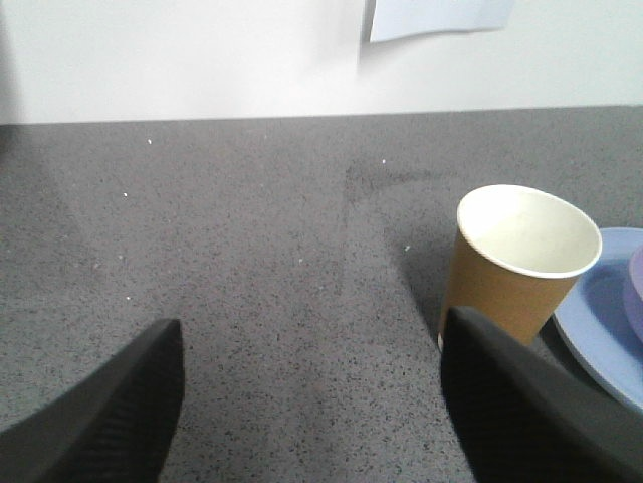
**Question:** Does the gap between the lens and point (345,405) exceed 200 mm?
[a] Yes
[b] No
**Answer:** a

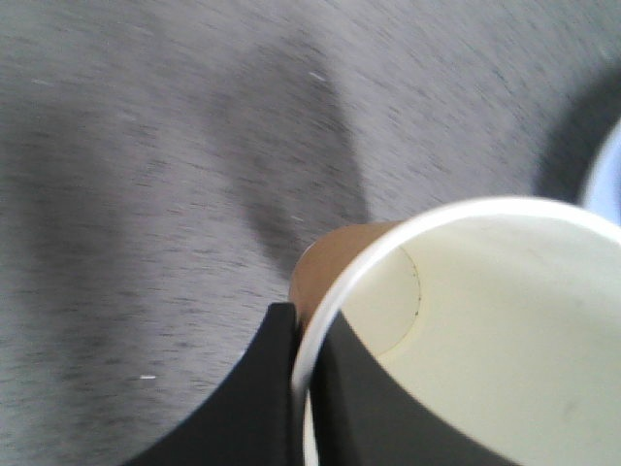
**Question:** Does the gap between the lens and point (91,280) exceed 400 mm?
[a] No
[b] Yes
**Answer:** a

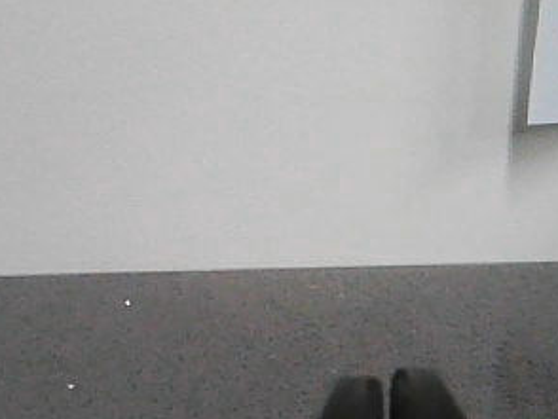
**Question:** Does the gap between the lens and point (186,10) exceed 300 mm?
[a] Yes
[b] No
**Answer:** a

